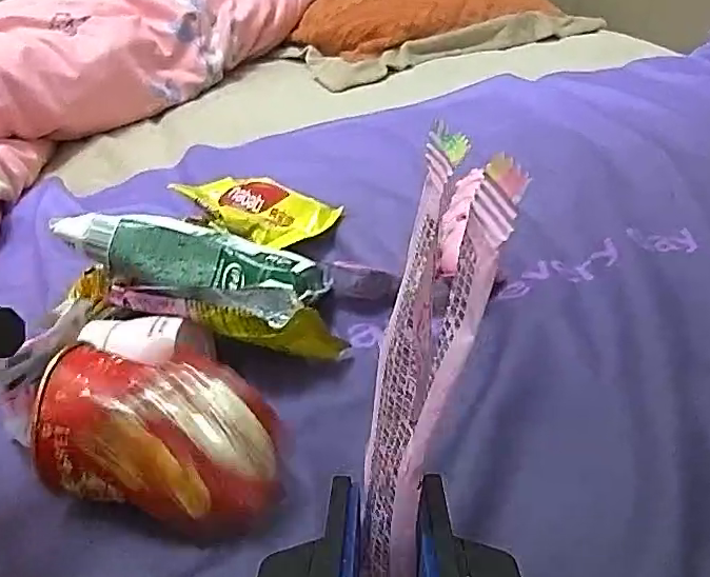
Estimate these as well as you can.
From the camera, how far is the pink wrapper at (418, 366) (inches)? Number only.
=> 4.4
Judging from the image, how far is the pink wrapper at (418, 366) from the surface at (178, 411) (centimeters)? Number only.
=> 16.6
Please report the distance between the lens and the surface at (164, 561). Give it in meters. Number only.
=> 0.253
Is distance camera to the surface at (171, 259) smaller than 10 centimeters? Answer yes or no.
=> No.
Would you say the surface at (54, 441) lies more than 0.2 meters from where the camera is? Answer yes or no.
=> Yes.
